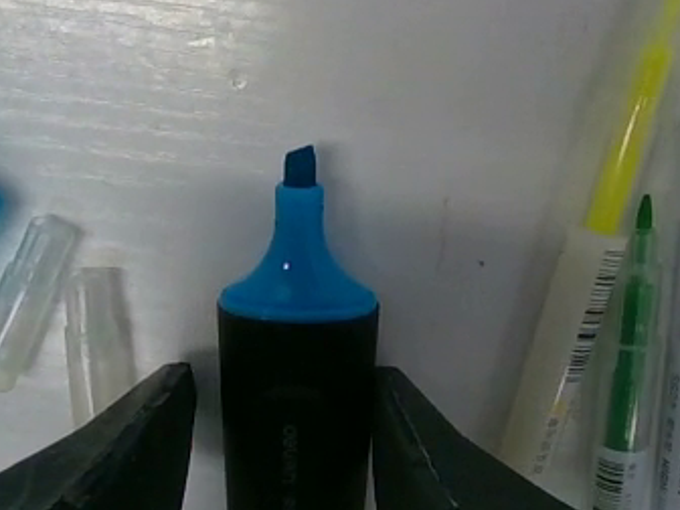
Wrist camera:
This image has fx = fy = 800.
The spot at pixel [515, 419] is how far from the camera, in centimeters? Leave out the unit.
15.0

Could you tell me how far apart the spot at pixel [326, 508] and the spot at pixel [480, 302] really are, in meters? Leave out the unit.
0.046

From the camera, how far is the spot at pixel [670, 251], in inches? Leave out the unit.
5.5

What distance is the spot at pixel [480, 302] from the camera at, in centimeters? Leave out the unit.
14.5

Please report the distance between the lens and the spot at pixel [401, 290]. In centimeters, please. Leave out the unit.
14.4

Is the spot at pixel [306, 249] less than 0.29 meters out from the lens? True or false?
true

